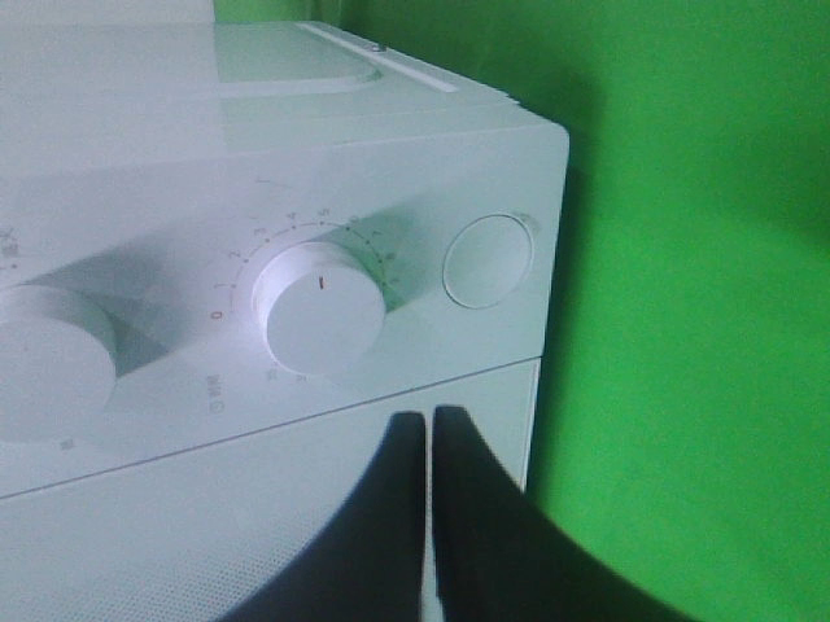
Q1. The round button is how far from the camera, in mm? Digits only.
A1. 214

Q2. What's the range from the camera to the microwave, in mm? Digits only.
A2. 207

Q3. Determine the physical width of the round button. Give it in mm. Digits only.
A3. 34

